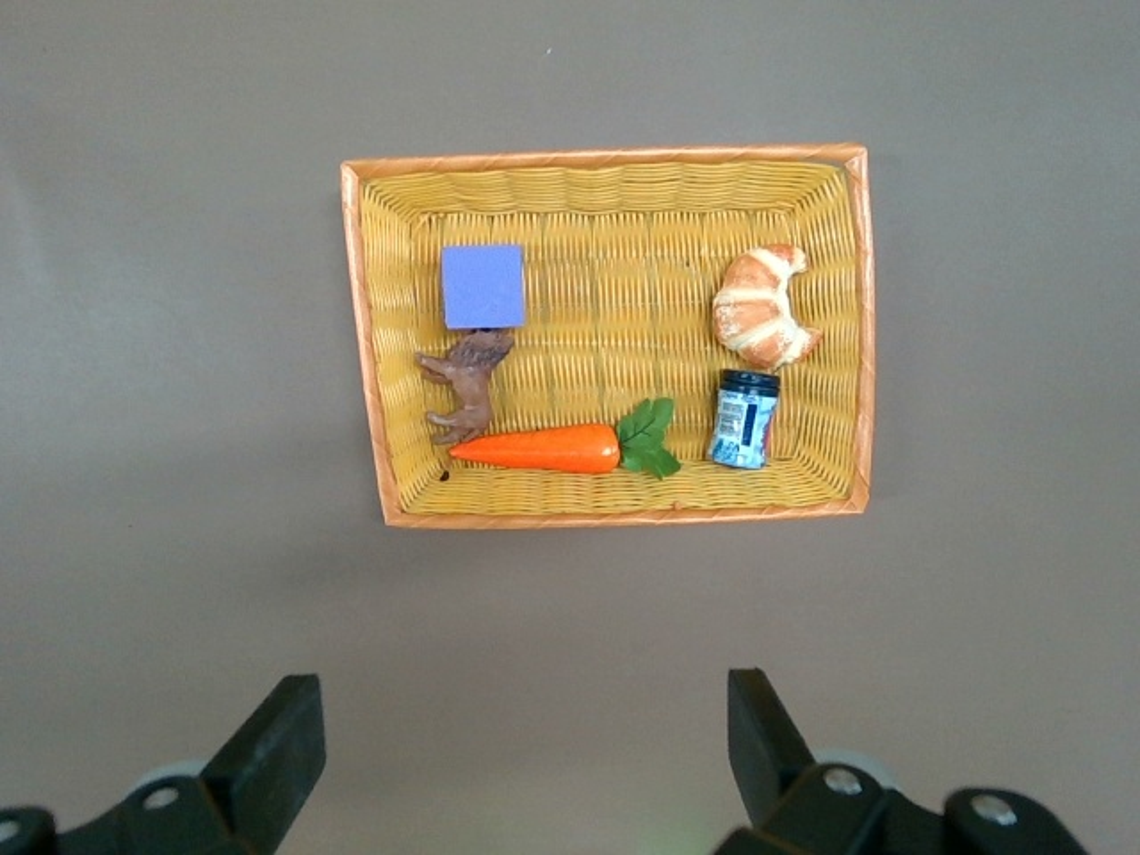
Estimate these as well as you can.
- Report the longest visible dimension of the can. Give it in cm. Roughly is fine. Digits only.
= 8
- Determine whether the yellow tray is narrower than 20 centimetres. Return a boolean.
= false
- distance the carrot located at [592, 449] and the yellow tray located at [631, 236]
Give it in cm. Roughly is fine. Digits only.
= 18
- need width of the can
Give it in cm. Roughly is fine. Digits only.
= 4
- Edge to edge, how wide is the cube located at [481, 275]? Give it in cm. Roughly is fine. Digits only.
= 6
